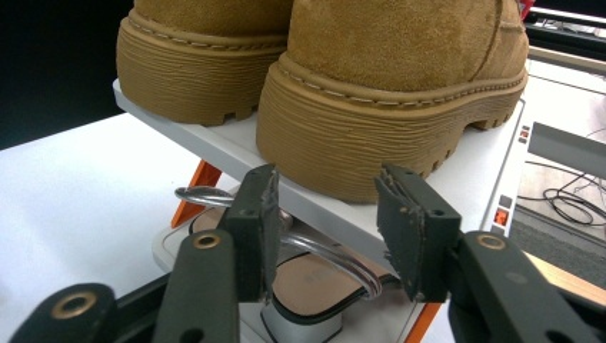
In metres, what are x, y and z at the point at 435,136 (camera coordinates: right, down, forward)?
(0.057, -0.015, 0.131)

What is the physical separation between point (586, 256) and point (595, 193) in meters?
0.60

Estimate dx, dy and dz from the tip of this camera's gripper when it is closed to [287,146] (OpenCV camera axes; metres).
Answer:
(-0.015, -0.019, 0.019)

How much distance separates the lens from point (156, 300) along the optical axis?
64 millimetres

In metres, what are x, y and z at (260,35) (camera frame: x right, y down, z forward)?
(-0.022, -0.075, 0.169)

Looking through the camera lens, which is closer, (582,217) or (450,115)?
(450,115)

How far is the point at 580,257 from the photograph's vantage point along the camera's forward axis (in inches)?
49.86

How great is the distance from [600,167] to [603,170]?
16 millimetres

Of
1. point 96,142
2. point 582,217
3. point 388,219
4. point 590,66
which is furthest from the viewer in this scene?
point 582,217

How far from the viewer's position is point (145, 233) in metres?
0.32

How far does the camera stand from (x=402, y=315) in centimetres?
26.8

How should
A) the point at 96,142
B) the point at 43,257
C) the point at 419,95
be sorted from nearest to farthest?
the point at 419,95 < the point at 43,257 < the point at 96,142

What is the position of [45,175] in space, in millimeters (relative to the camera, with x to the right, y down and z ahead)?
(-308, 3, 370)

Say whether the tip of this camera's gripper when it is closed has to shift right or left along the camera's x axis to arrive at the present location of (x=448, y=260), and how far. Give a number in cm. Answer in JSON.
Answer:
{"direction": "right", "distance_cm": 2.5}

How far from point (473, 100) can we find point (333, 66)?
0.07m

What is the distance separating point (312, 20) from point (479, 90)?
0.09 meters

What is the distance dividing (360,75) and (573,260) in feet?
5.31

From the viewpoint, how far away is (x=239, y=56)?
0.520ft

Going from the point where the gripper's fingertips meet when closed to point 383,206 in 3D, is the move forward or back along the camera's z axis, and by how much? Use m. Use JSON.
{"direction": "back", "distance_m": 0.020}

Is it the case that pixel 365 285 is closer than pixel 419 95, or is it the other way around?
pixel 419 95

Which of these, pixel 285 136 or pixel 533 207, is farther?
pixel 533 207

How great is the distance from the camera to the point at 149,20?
151mm

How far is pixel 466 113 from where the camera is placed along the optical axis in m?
0.15

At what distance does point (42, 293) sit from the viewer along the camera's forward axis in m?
0.26

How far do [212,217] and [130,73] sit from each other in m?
0.14

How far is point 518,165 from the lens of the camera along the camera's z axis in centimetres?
17.1

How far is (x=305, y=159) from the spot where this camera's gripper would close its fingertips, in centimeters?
2.2
